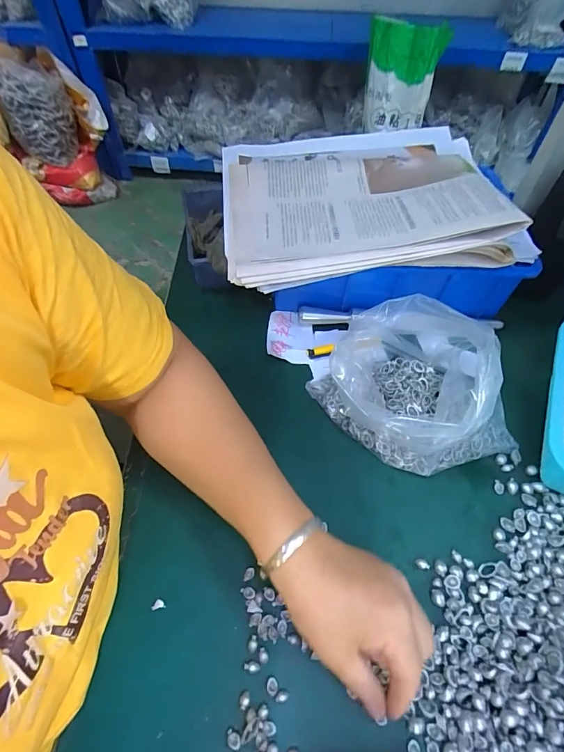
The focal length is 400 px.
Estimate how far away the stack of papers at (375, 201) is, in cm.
44.9
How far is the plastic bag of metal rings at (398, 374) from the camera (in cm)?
37.6
